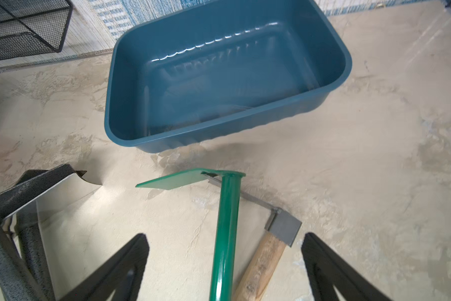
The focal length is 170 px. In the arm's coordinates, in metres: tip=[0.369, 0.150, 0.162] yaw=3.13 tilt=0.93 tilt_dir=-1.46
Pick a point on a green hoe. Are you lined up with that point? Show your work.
Green hoe: pixel (226, 235)
Where the gripper would land if lowered vertically: (243, 241)
Error right in the picture ≈ -0.014 m
Error up in the picture ≈ 0.007 m
Picture right, in the arm's axes = (cos(yaw), sin(yaw)) = (cos(3.13), sin(3.13)) = (-1.000, 0.012)
Picture up, in the arm's axes = (-sin(yaw), cos(yaw)) = (-0.012, -1.000)
Move = error right * picture right + error up * picture up = -0.014 * (-1.000, 0.012) + 0.007 * (-0.012, -1.000) = (0.014, -0.007) m
Target = tip + move = (0.369, 0.150) + (0.014, -0.007) = (0.383, 0.143) m
Distance to move = sqrt(0.014^2 + (-0.007)^2) = 0.016 m
Lined up (within 0.02 m)? 0.016 < 0.02, so yes
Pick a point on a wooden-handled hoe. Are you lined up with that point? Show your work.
Wooden-handled hoe: pixel (262, 265)
Where the gripper would land if lowered vertically: (243, 241)
Error right in the picture ≈ 0.023 m
Error up in the picture ≈ -0.023 m
Picture right, in the arm's axes = (cos(yaw), sin(yaw)) = (cos(3.13), sin(3.13)) = (-1.000, 0.012)
Picture up, in the arm's axes = (-sin(yaw), cos(yaw)) = (-0.012, -1.000)
Move = error right * picture right + error up * picture up = 0.023 * (-1.000, 0.012) + (-0.023) * (-0.012, -1.000) = (-0.023, 0.023) m
Target = tip + move = (0.369, 0.150) + (-0.023, 0.023) = (0.346, 0.173) m
Distance to move = sqrt((-0.023)^2 + 0.023^2) = 0.033 m
Lined up (within 0.02 m)? 0.033 >= 0.02, so no
